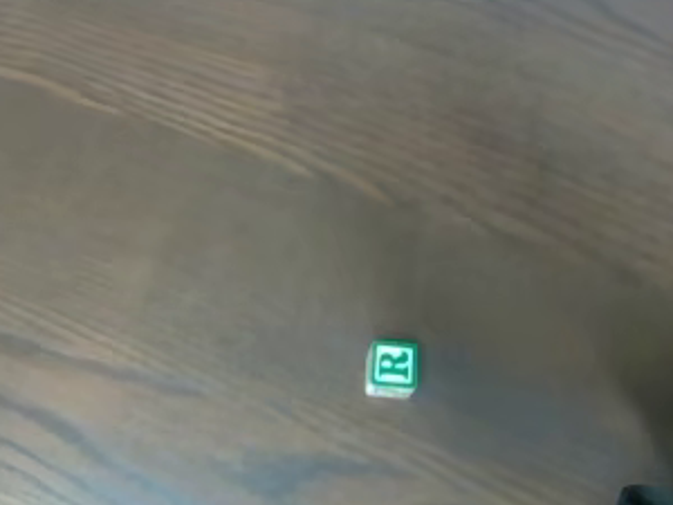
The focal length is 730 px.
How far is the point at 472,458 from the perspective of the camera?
0.481m

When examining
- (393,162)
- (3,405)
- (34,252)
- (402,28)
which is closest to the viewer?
(3,405)

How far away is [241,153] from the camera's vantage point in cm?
55.7

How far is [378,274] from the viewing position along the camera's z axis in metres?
0.526

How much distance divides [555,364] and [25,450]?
0.359 m

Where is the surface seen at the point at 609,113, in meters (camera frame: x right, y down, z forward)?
(0.208, -0.107, 0.587)

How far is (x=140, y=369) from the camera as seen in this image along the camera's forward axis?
489mm

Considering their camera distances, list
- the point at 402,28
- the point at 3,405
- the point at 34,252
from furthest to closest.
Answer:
the point at 402,28 → the point at 34,252 → the point at 3,405

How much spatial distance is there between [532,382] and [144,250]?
0.285 meters

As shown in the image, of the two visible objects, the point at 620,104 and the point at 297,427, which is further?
the point at 620,104

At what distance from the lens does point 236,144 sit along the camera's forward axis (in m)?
0.560

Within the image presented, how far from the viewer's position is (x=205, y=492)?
1.513ft

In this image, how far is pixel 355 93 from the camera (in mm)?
583

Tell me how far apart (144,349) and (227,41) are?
26.4cm

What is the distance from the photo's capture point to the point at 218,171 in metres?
0.550

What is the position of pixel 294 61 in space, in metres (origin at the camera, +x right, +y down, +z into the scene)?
(-0.035, -0.154, 0.592)

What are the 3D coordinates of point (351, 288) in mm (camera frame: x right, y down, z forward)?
(9, 25, 521)

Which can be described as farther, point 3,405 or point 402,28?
point 402,28

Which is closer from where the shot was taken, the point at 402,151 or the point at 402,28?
the point at 402,151

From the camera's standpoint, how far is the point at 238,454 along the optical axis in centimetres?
47.2

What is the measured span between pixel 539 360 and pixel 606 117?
0.672 feet

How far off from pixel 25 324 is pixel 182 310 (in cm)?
11.2

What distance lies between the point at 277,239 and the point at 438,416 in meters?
0.167
